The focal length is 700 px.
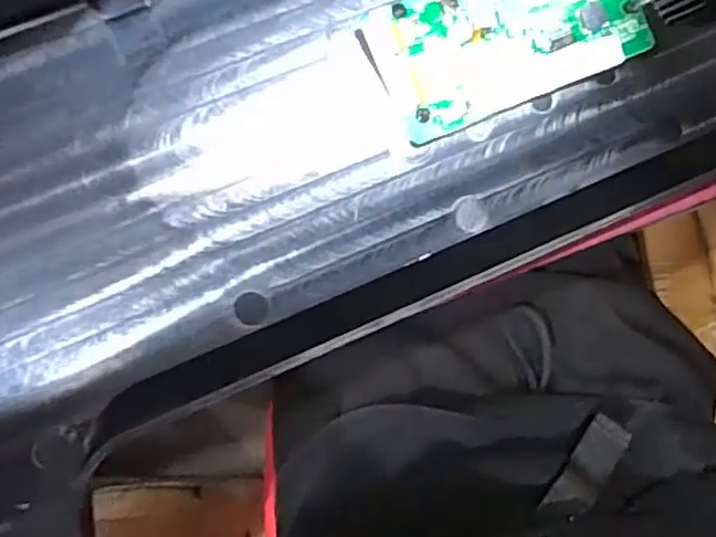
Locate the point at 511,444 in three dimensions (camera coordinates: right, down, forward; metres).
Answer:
(0.093, 0.104, 0.412)

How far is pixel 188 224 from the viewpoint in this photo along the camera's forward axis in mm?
248

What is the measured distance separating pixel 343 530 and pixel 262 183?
23.9 cm

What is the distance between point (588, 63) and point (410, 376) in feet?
0.824

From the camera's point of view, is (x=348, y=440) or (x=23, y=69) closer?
(x=23, y=69)

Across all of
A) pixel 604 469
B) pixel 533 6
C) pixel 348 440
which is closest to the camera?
pixel 533 6

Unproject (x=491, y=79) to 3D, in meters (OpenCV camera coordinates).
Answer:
(0.047, -0.067, 0.236)

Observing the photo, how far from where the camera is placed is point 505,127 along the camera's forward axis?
0.240m

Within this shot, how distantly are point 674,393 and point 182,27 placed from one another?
0.368 meters

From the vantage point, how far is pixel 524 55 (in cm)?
23.4

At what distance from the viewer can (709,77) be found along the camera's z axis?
234 millimetres

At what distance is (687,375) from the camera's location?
44.6 centimetres

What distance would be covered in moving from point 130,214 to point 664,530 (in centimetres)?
29.5

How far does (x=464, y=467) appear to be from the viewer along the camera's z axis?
41.0 centimetres

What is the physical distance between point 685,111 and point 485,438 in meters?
0.243

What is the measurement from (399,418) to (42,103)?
263 millimetres

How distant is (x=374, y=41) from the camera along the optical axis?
0.234 metres

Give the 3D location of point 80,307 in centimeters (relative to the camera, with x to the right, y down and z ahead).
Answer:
(-8.8, 1.2, 25.2)

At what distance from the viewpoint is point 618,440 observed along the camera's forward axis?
38.6 centimetres

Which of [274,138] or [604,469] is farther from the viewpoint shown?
[604,469]

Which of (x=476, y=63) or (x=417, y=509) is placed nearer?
(x=476, y=63)

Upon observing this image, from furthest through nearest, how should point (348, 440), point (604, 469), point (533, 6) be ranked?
point (348, 440), point (604, 469), point (533, 6)

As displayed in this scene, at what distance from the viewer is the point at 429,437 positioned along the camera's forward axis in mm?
420
